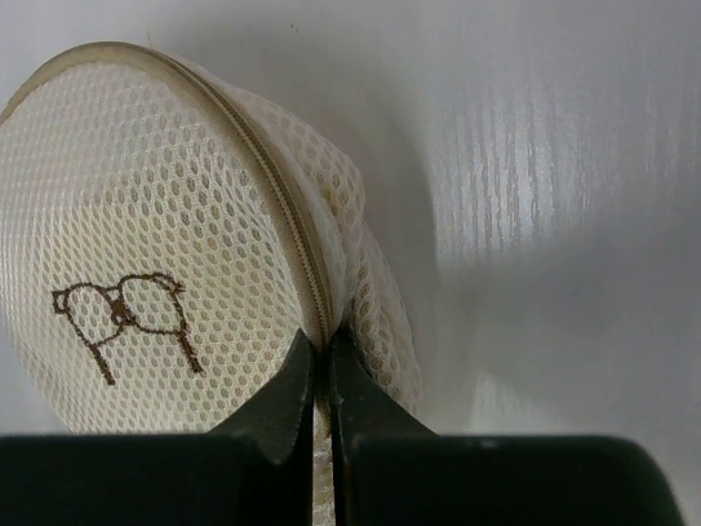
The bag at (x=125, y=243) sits 0.151 m from the camera.
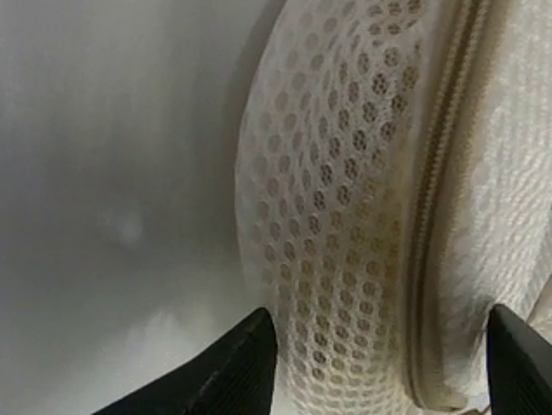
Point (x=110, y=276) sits 0.141 m from the camera.
